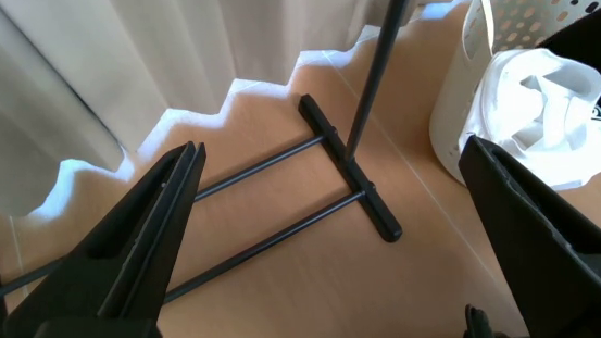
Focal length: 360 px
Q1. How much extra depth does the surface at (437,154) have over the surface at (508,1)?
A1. The gap is 14.8 centimeters.

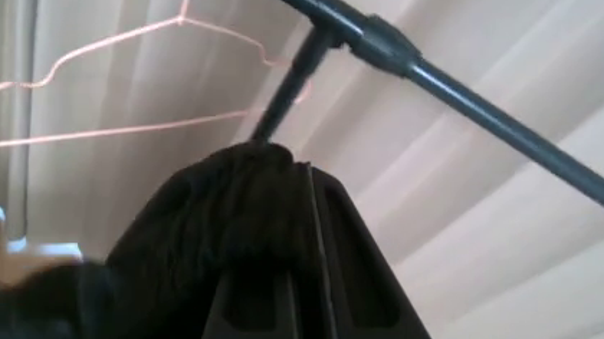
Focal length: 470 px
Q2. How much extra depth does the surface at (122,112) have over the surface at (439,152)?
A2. The gap is 15.2 centimeters.

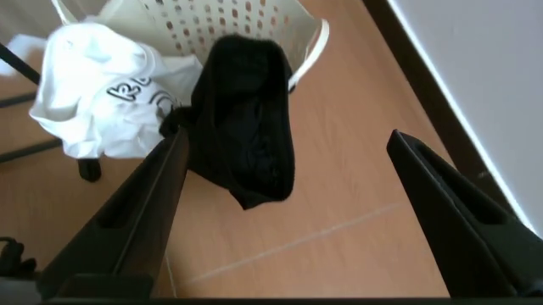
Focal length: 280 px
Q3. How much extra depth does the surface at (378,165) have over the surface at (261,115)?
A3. The gap is 39.7 centimeters.

